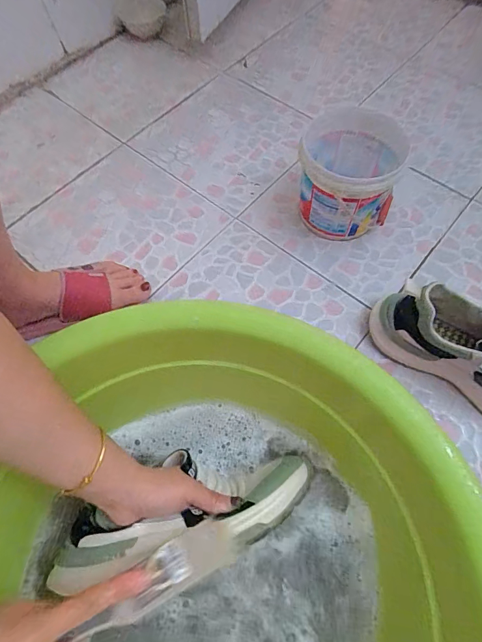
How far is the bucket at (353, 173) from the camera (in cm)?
58.2
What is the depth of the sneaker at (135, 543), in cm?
38.7
